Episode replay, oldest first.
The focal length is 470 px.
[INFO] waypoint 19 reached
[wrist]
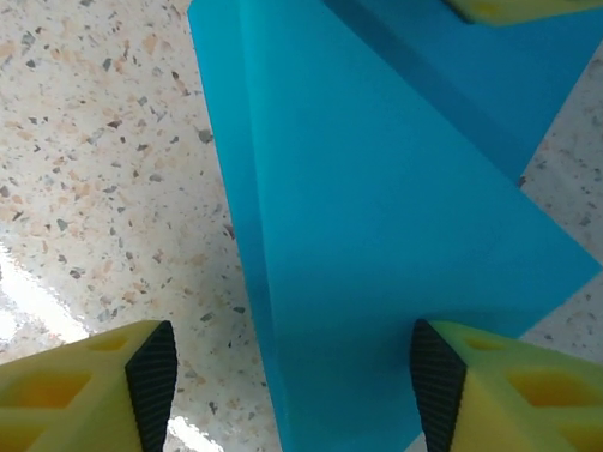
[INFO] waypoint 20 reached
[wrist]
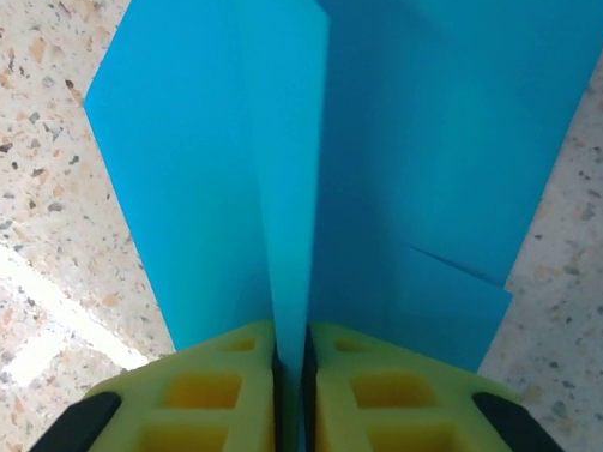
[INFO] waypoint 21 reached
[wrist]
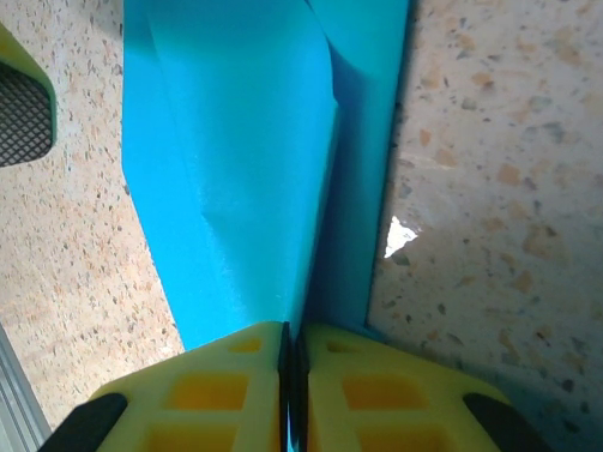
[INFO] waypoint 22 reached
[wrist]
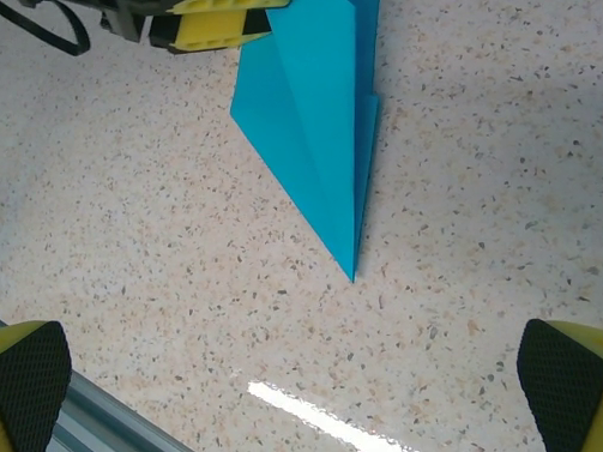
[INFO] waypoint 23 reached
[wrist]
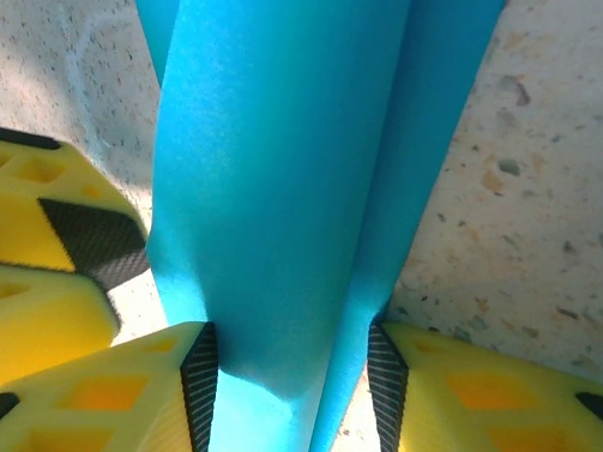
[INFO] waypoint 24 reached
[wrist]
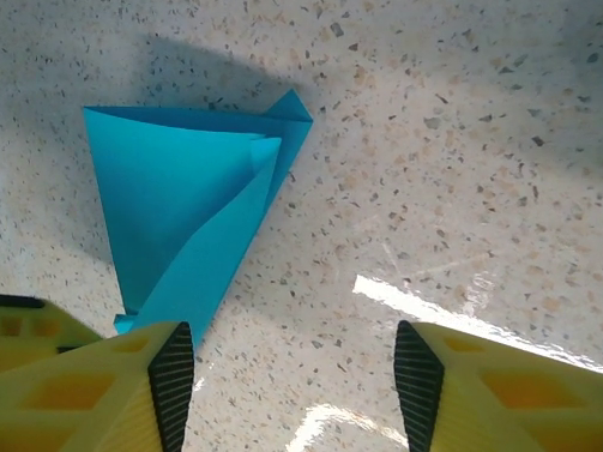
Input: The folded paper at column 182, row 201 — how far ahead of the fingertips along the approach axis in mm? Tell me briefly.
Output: Roughly 71 mm.
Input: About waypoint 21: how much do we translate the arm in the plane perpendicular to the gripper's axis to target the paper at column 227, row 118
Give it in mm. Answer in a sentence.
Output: The offset is 14 mm to the left and 38 mm up.
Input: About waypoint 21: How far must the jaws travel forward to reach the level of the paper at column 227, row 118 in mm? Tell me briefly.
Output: 25 mm in the pointing direction.
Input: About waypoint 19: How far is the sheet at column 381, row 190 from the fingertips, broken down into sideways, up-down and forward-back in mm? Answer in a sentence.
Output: 19 mm to the right, 24 mm up and 20 mm forward to get there.
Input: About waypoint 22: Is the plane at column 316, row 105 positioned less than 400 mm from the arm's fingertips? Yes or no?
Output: yes
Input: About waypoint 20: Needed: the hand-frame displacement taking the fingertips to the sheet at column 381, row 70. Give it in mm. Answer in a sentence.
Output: Shift 18 mm to the right, 48 mm up and 27 mm forward.
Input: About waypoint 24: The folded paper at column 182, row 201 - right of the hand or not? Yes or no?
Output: no
